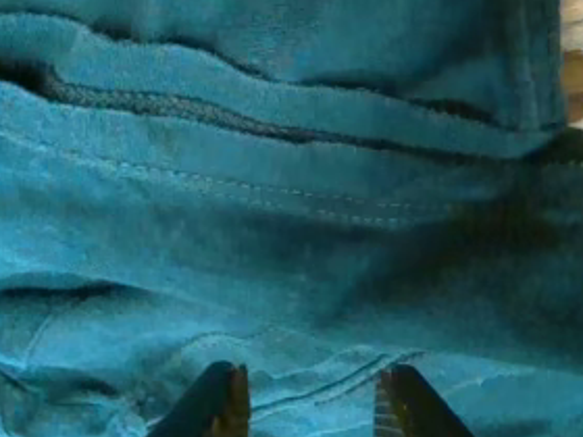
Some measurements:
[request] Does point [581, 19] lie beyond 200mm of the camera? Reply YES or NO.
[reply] NO
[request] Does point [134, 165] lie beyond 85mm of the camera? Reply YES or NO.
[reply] YES
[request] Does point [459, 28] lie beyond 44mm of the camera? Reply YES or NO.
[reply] YES
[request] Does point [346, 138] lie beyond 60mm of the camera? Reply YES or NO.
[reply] YES
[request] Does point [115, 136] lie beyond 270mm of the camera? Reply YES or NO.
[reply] NO
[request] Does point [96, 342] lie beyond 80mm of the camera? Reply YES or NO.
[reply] YES
